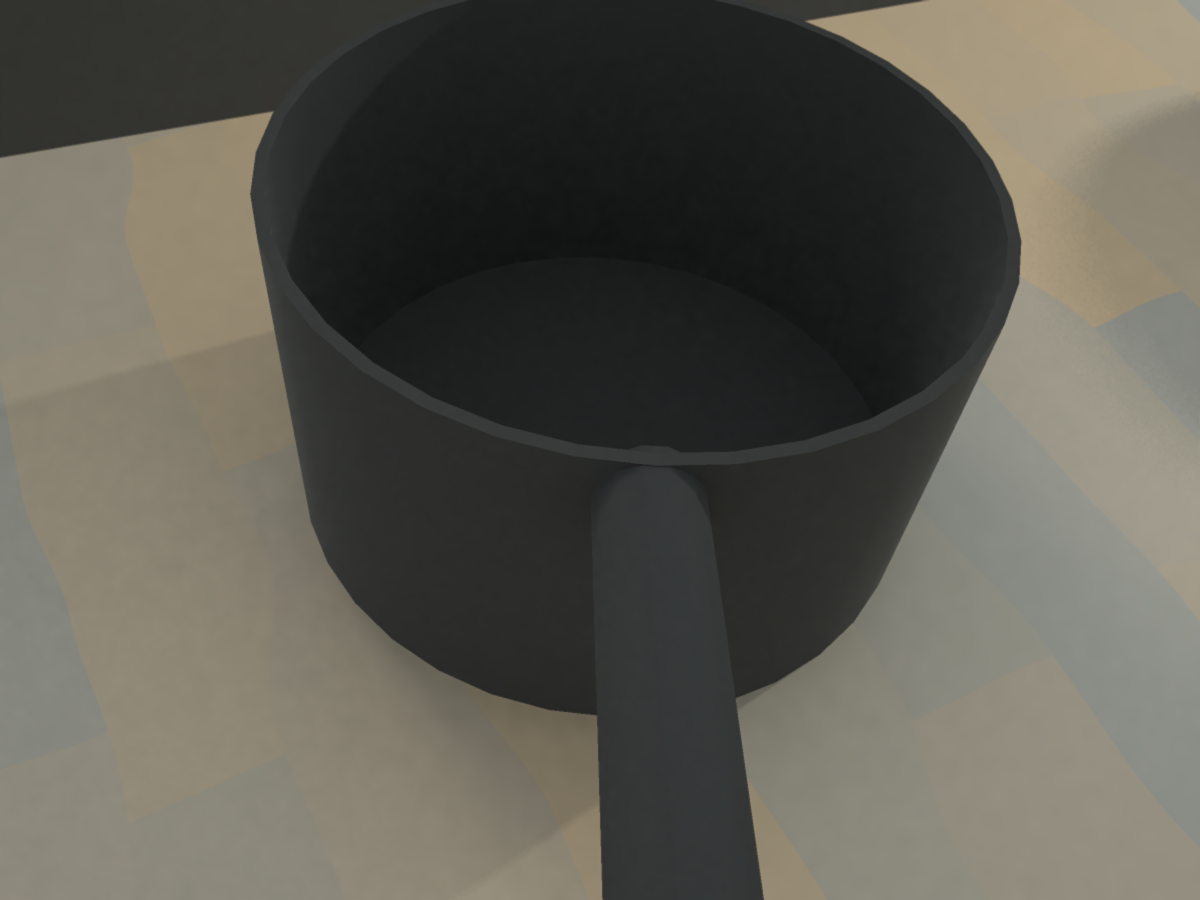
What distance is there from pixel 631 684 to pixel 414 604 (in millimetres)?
110

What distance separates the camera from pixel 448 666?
30.0 centimetres

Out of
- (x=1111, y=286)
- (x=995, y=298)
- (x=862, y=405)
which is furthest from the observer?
(x=1111, y=286)

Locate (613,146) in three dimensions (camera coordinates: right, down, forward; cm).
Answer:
(0.4, -8.9, 37.3)

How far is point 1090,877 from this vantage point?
0.283 metres

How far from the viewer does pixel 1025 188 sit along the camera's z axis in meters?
0.454

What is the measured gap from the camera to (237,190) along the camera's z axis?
1.366ft

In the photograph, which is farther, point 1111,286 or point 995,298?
point 1111,286

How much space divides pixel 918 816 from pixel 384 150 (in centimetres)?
21.4

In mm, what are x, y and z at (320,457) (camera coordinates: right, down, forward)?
(-62, 2, 281)

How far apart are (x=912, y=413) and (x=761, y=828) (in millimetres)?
104

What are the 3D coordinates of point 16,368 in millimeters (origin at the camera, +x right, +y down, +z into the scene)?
(-165, -23, 357)

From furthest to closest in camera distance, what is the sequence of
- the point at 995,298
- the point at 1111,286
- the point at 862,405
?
the point at 1111,286 → the point at 862,405 → the point at 995,298

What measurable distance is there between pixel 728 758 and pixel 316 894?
5.00 inches

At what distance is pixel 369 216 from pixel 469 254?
0.157 ft

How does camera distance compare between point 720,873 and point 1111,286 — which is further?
point 1111,286

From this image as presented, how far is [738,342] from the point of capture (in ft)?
1.255

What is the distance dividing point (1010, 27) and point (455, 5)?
298 mm

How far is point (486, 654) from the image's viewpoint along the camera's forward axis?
0.945 feet

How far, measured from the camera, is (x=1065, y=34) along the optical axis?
20.80 inches

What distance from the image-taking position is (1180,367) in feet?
1.305

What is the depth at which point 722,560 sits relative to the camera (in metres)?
0.253
